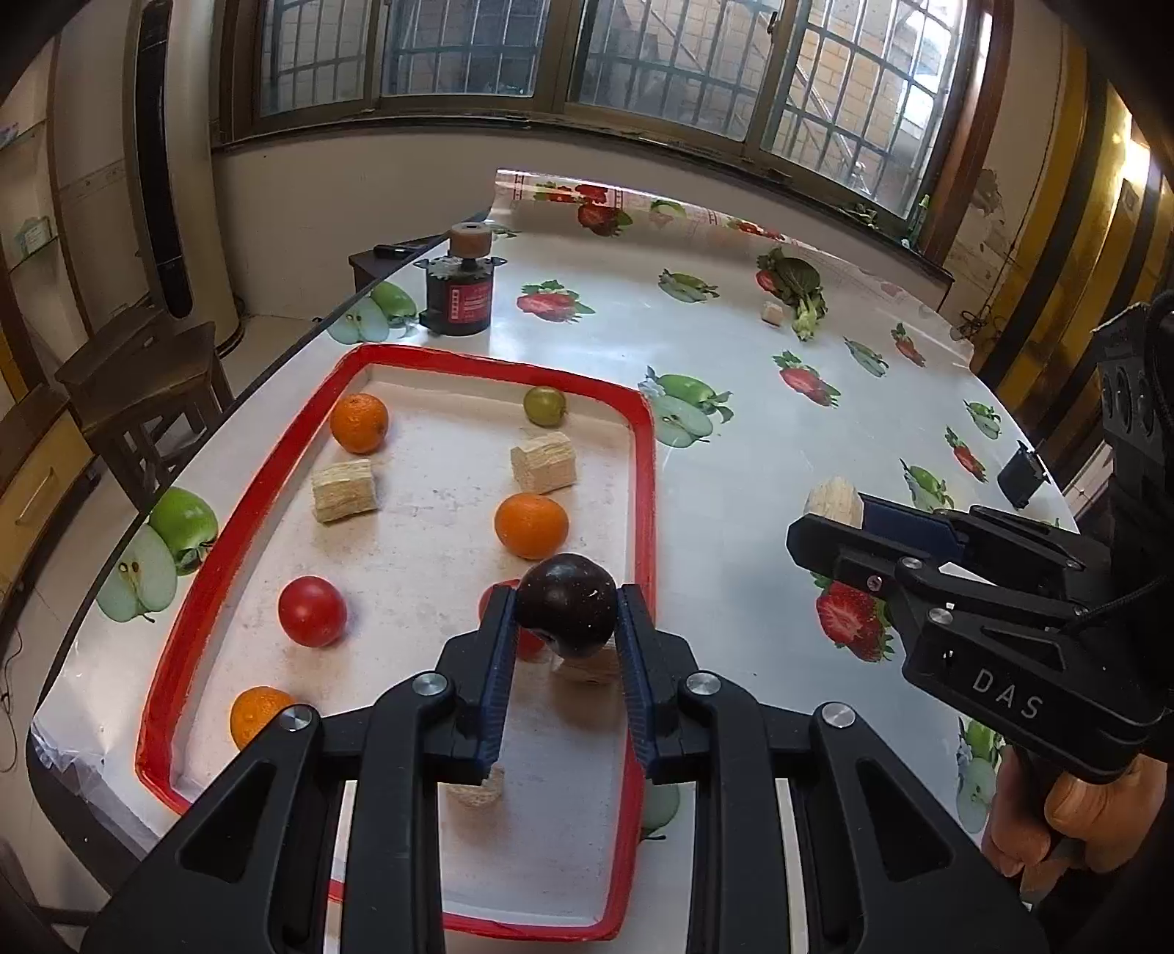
Q: The red-rimmed tray at 213,654 lands on which side, right or left, if the image is flipped top-to-bottom?
A: left
Q: Which way should a virtual pan shift the view, left or right, so that the green fruit at 181,518 drifts toward the centre?
A: left
Q: To correct an aim that landed on the green fruit at 181,518 when the small block at 544,461 was the target, which way in the image should it move, left or right?
A: right
Q: Viewed in portrait after an anticlockwise quarter-turn, does the red-rimmed tray at 213,654 lie toward the bottom or top?
A: bottom
